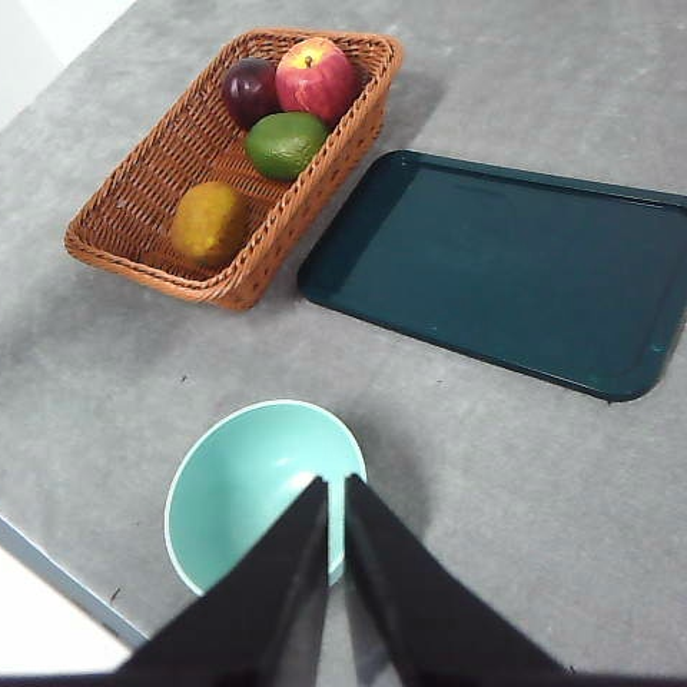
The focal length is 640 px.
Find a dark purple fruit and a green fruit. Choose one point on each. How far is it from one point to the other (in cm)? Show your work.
Dark purple fruit: at (248, 89), depth ≈ 56.9 cm
Green fruit: at (286, 143), depth ≈ 52.6 cm
Gap across the image ≈ 7.1 cm
Depth gap = 56.9 − 52.6 = 4.3 cm
Straight-line distance = √(gap across the image² + depth gap²) = √(7.1² + 4.3²) = 8.3 cm
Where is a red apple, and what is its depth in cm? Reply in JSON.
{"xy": [315, 79], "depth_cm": 53.2}
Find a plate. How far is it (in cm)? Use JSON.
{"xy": [508, 274], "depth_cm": 45.4}
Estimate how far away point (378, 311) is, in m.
0.471
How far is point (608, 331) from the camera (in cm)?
40.6
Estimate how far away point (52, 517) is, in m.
0.464
